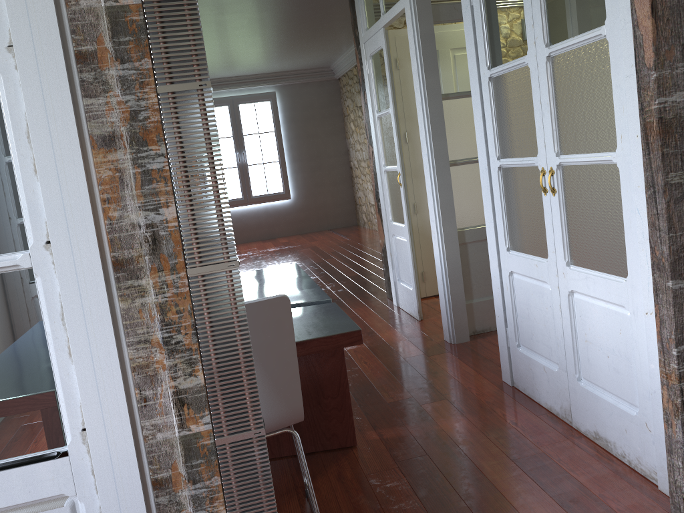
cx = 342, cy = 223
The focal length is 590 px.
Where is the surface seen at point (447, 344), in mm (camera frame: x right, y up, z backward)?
(690, -792, -3876)

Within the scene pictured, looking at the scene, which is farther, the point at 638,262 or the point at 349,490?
the point at 349,490

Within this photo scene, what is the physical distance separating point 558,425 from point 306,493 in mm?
1148

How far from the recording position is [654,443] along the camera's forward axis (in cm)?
207

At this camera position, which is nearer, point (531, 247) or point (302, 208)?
point (531, 247)

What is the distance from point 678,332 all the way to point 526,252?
1.26 meters

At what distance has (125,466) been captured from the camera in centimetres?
134

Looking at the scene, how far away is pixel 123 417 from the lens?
4.36 feet

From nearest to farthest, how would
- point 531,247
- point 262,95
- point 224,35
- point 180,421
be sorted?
point 180,421
point 531,247
point 224,35
point 262,95

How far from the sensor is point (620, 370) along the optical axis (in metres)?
2.21

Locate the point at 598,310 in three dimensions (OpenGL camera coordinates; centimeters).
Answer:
(99, -34, -229)

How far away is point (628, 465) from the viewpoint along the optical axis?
2.23 metres

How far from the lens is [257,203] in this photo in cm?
1086

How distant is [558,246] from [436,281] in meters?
2.70

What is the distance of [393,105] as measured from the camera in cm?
431

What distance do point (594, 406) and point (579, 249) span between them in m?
0.64

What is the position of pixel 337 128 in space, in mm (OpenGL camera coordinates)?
(-82, 1795, -11193)

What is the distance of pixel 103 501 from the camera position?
1.33 metres

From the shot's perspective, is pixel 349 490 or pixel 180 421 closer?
pixel 180 421

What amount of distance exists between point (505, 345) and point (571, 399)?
0.56 m

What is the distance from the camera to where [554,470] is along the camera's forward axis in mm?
2272

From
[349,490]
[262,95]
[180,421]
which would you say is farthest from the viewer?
[262,95]

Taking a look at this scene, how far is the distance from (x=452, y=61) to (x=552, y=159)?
1620mm
